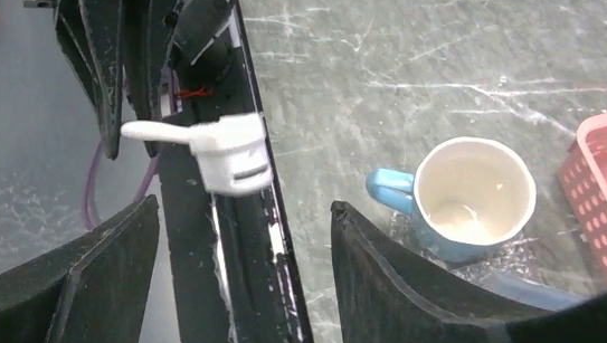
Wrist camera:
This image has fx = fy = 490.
Q: If you stretched a string from the spot at pixel <567, 40> straight to the spot at pixel <398, 219>, how long would it be?
1. 10.2 inches
2. 14.4 inches
3. 7.2 inches
A: 1
Q: please estimate depth for the spot at pixel <398, 219>
1. 26.8 inches
2. 18.8 inches
A: 2
Q: Does the spot at pixel <604, 201> appear deeper in the image than the spot at pixel <256, 74>?
1. Yes
2. No
A: 2
Q: How far away from the viewer does the spot at pixel <50, 181> sit?
1. 30.8 inches
2. 44.6 inches
3. 21.3 inches
4. 64.6 inches
A: 3
